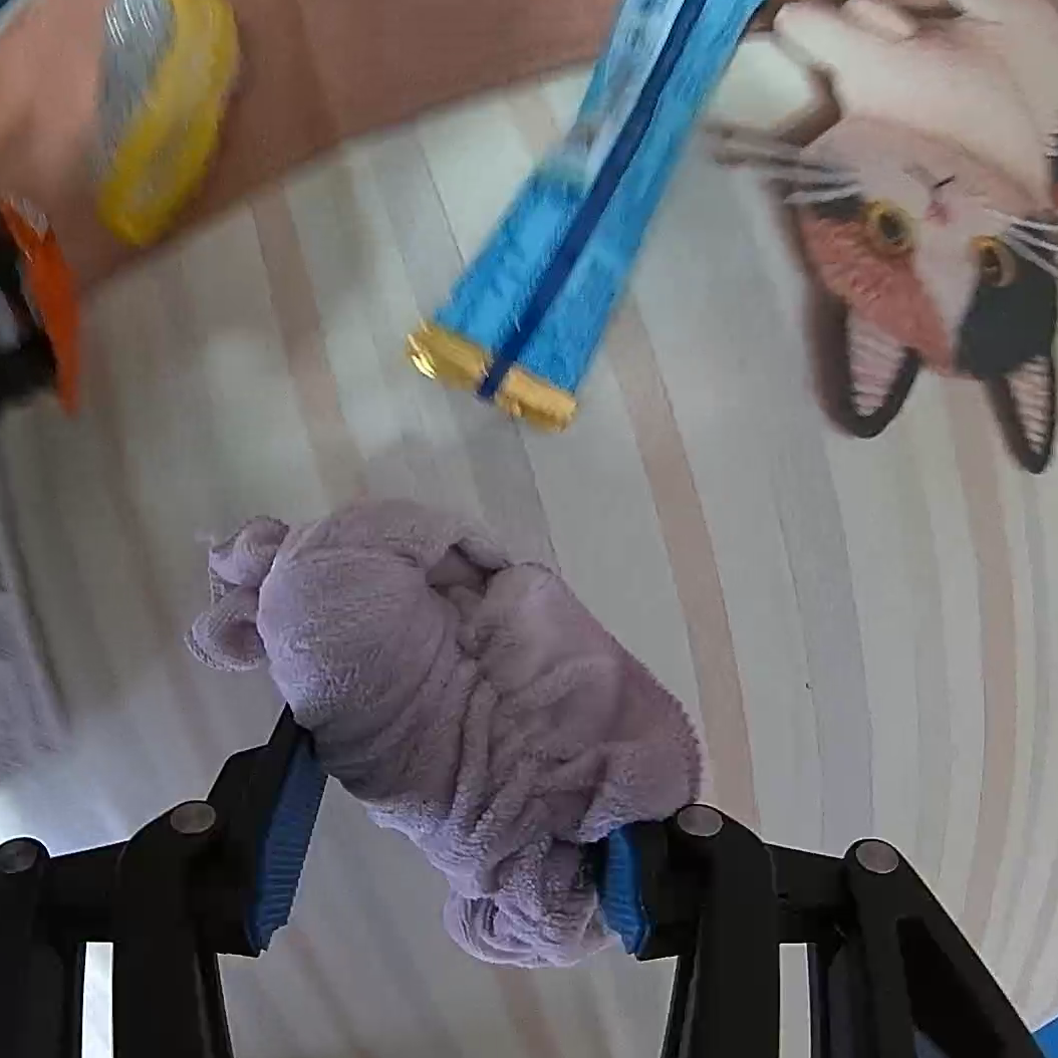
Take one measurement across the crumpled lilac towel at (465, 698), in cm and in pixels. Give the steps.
Actual size ~ 5.2 cm
Opposite edges: (355, 798), (577, 597)
Size in pixels = sqrt((577 - 355)**2 + (798 - 597)**2) = 299 px
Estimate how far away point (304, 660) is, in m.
0.097
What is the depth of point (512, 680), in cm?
9.7
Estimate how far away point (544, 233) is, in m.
0.144
